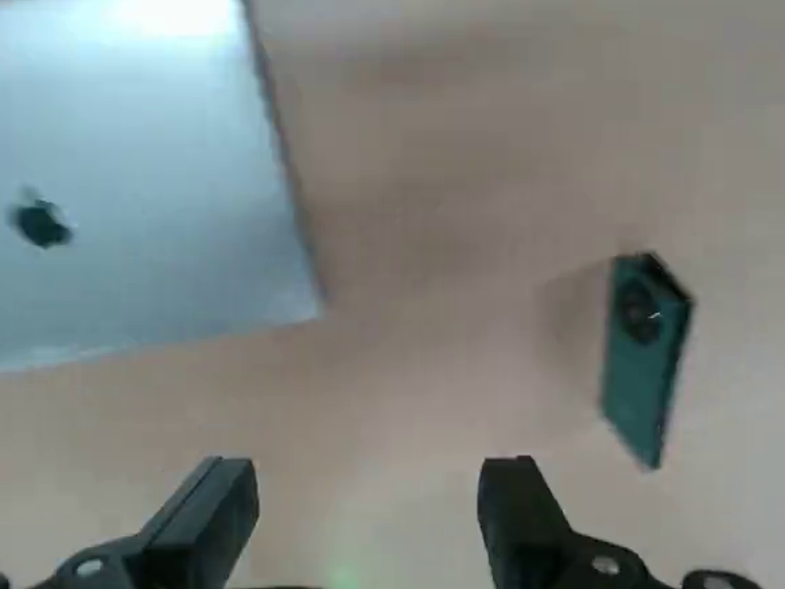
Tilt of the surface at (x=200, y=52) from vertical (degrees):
89 degrees
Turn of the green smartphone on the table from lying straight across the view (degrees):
83 degrees
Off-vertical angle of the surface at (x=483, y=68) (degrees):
90 degrees
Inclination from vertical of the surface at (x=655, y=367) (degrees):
12 degrees
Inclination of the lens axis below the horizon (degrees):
60 degrees
